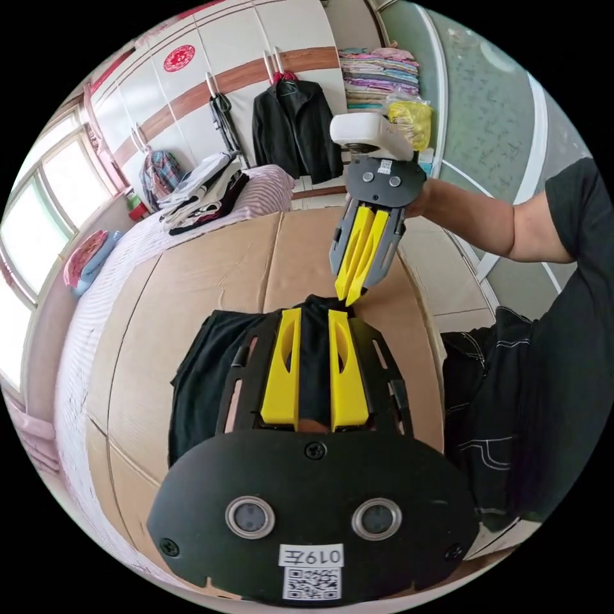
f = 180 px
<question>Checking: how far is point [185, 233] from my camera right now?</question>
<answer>73.3 centimeters</answer>
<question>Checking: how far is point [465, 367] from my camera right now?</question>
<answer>26.3 centimeters</answer>
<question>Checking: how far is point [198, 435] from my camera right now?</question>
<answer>25.1 centimeters</answer>
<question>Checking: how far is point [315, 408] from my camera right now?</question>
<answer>22.9 centimeters</answer>
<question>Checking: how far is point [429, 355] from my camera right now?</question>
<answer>27.0 centimeters</answer>
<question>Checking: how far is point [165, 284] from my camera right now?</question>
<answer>52.4 centimeters</answer>
